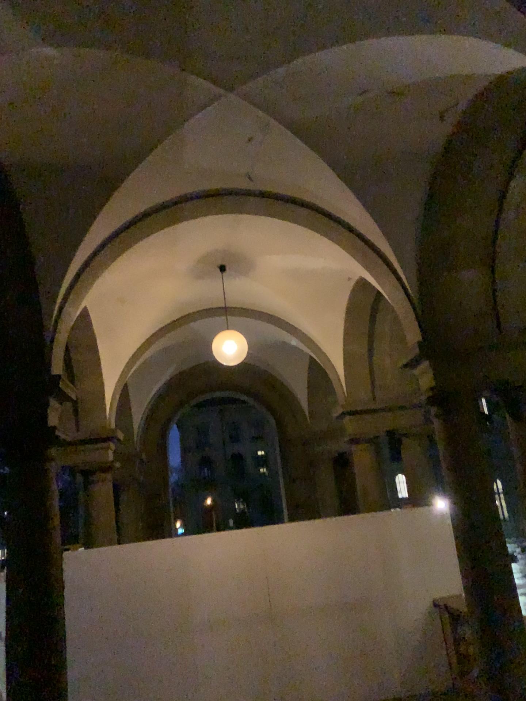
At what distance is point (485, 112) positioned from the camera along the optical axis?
4.11m

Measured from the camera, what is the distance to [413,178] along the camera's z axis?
485cm

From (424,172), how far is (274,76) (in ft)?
5.04

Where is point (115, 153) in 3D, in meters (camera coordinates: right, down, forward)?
(-1.11, -1.44, 4.42)

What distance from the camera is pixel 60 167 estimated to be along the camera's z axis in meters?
4.28

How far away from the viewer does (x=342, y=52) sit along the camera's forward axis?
3.71 m

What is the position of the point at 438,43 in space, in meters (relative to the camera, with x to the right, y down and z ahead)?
(1.05, -1.78, 3.46)

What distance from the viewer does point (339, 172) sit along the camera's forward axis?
16.4 ft

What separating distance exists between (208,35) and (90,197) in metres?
1.69

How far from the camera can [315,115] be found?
14.2 ft

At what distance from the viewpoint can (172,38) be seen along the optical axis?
348 centimetres

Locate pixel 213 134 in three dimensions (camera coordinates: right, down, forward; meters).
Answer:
(-0.37, -1.62, 4.52)

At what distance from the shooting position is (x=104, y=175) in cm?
460

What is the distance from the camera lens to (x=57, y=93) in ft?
11.9
